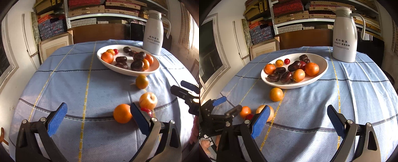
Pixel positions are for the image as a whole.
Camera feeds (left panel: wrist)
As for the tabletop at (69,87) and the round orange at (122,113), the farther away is the tabletop.
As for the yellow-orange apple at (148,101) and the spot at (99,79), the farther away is the spot at (99,79).
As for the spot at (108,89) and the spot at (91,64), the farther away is the spot at (91,64).
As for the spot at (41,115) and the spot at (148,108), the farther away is the spot at (41,115).
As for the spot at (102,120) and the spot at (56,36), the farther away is the spot at (56,36).
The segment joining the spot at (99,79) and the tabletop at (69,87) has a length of 91 millimetres.
